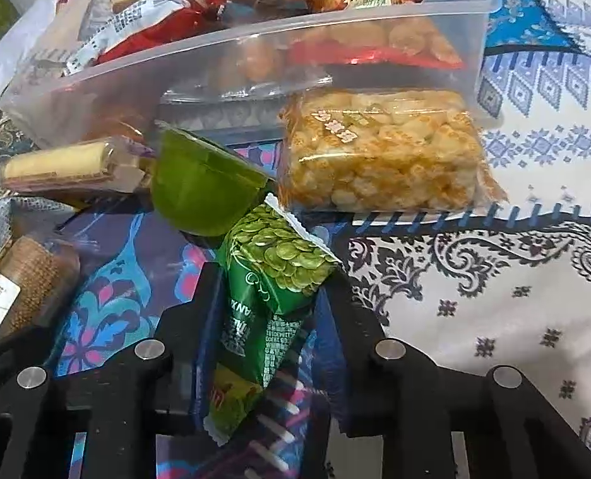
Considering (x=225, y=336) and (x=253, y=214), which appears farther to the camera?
(x=253, y=214)

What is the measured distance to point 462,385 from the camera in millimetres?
72

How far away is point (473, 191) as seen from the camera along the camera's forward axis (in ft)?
0.44

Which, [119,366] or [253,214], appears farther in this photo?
[253,214]

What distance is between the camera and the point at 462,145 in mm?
125

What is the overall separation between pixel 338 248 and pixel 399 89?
0.07 m

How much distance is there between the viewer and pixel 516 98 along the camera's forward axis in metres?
0.17

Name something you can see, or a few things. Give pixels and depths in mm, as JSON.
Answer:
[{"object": "puffed rice bar pack", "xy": [377, 149], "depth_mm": 129}, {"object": "biscuit roll", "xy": [24, 288], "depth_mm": 141}, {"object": "green pea snack packet", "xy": [270, 300], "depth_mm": 108}]

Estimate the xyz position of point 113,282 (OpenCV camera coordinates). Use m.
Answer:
(-0.083, 0.022, 0.167)

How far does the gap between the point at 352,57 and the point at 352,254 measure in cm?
7.6

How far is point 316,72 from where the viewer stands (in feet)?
0.48

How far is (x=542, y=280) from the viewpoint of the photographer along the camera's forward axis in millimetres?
114

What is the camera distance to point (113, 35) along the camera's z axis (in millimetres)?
166

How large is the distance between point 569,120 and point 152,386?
0.656 ft

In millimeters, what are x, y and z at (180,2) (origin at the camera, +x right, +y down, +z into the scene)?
(-55, -114, 158)

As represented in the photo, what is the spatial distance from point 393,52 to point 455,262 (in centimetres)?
8.1

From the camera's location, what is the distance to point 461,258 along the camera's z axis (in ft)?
0.43

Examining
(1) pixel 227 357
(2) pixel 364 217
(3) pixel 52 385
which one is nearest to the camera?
(3) pixel 52 385
